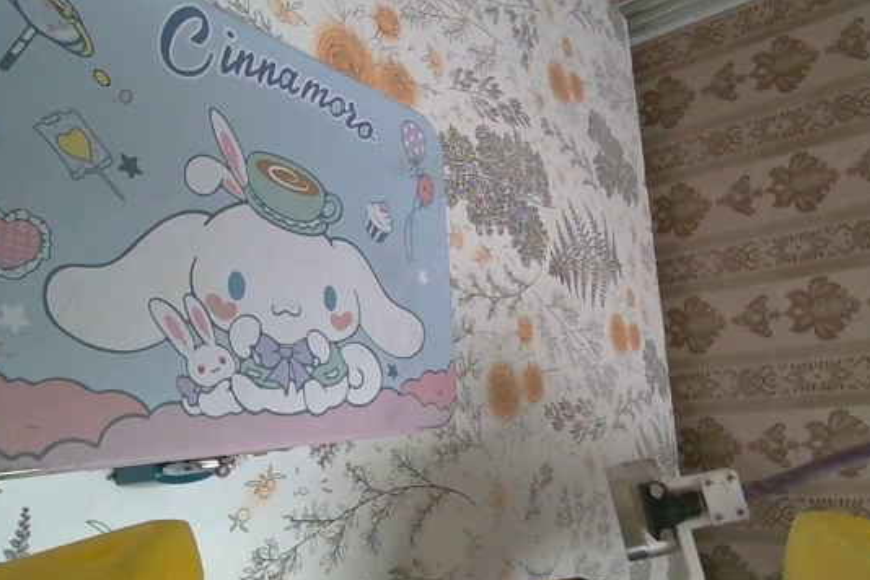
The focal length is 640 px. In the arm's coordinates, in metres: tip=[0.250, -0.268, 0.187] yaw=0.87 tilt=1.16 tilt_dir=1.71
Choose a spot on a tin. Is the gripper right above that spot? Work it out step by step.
Tin: pixel (199, 165)
Going straight down, the gripper lands at: (1, 530)
Offset right in the picture ≈ 0.000 m
Offset up in the picture ≈ 0.096 m
Picture right, in the arm's axes = (cos(yaw), sin(yaw)) = (cos(0.87), sin(0.87)) = (0.645, 0.764)
Picture up, in the arm's axes = (-sin(yaw), cos(yaw)) = (-0.764, 0.645)
Move = offset right × picture right + offset up × picture up = 0.000 × (0.645, 0.764) + 0.096 × (-0.764, 0.645) = (-0.073, 0.062) m
Target = tip + move = (0.250, -0.268) + (-0.073, 0.062) = (0.177, -0.206) m
Length of the move = √((-0.073)² + 0.062²) = 0.096 m
Lined up (within 0.02 m)? 0.096 ≥ 0.02, so no
